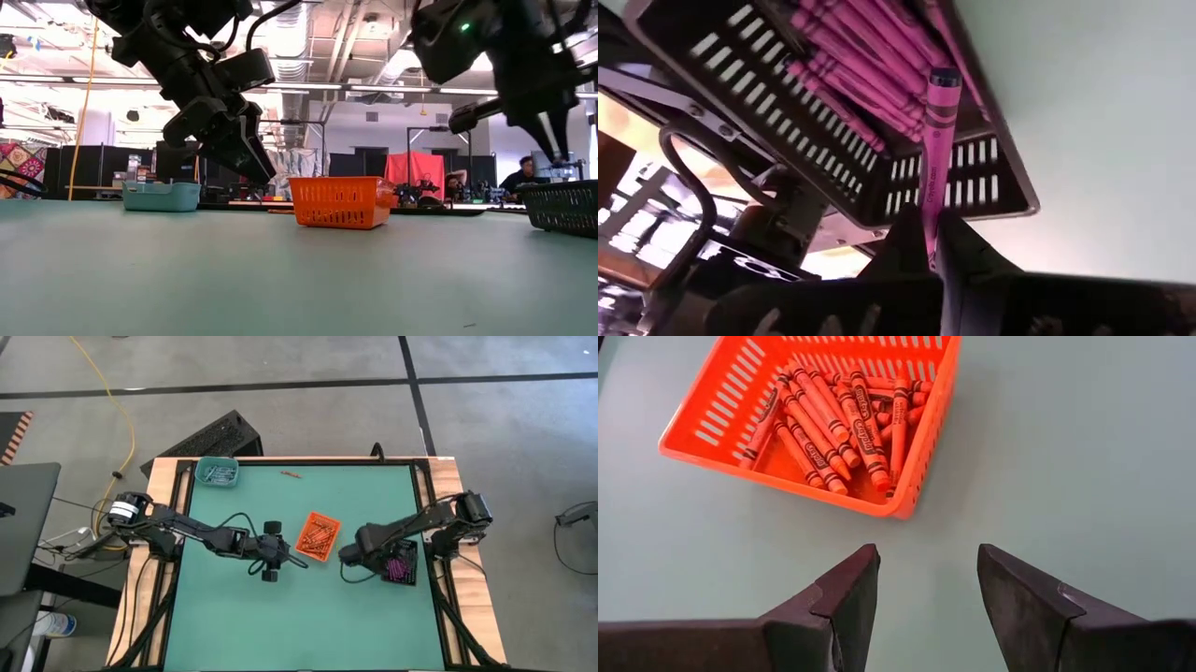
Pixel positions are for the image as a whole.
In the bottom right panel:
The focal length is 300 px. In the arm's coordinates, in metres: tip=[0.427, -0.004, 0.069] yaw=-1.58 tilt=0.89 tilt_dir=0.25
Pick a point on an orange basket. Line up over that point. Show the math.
Orange basket: pixel (930, 424)
Going straight down, the gripper lands at: (950, 591)
Gap right in the picture ≈ 0.005 m (measured parallel to the ground, though from here the point appears left of the landing spot)
Gap up in the picture ≈ 0.060 m
Picture right, in the arm's axes = (cos(yaw), sin(yaw)) = (cos(-1.58), sin(-1.58)) = (-0.009, -1.000)
Picture up, in the arm's axes = (-sin(yaw), cos(yaw)) = (1.000, -0.009)
Move = gap right × picture right + gap up × picture up = 0.005 × (-0.009, -1.000) + 0.060 × (1.000, -0.009) = (0.060, -0.006) m
Target = tip + move = (0.427, -0.004) + (0.060, -0.006) = (0.487, -0.010) m
Distance to move = √(0.060² + (-0.006)²) = 0.060 m
Lined up before moving (within 0.02 m)? 0.060 ≥ 0.02, so no
